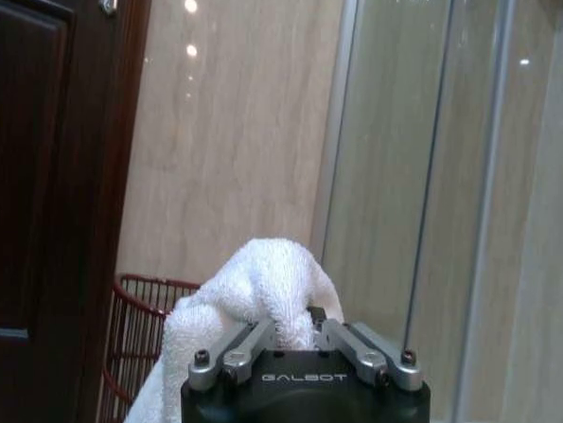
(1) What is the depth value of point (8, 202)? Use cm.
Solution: 76.7
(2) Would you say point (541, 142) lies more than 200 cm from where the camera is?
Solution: no
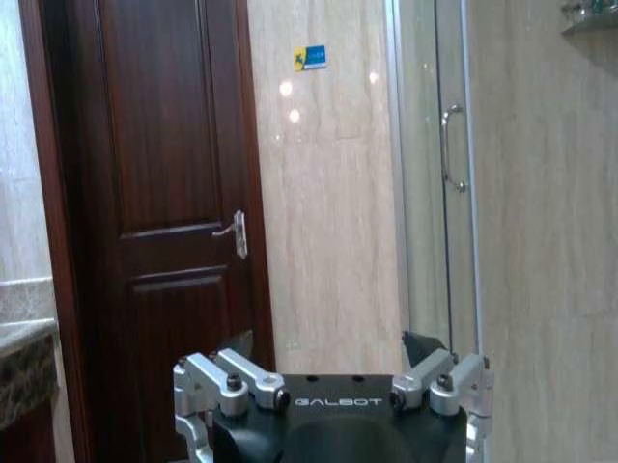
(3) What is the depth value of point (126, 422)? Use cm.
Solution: 134.4
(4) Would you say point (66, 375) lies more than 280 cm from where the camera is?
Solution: no
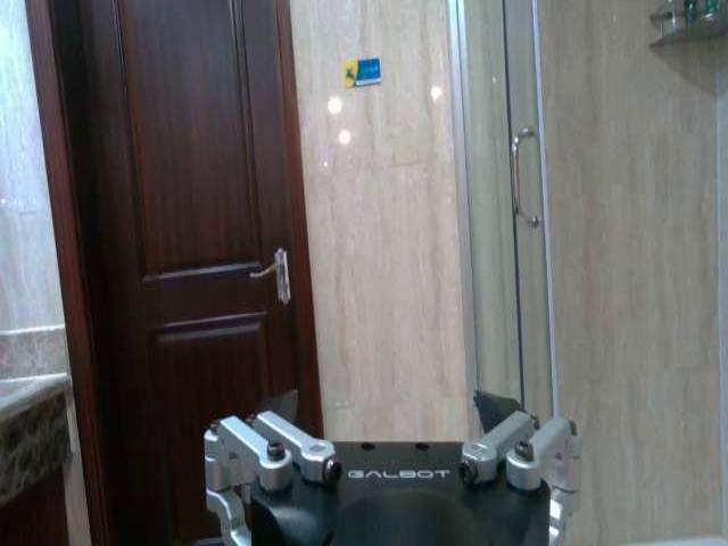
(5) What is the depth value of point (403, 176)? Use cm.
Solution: 126.9
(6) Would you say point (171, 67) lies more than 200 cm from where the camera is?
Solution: no
